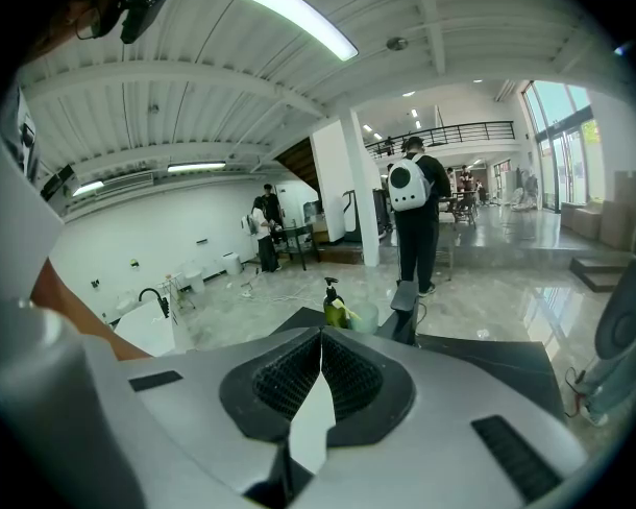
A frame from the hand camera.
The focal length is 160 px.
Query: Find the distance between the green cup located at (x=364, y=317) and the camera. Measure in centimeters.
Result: 38.5 centimeters
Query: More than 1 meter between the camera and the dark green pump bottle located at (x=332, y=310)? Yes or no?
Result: No
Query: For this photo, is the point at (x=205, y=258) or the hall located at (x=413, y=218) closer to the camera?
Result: The hall located at (x=413, y=218)
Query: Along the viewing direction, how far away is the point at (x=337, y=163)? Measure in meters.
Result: 3.085 meters
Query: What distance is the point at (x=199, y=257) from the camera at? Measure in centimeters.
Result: 362.1 centimeters
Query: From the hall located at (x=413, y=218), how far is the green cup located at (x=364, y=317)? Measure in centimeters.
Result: 131.5 centimeters
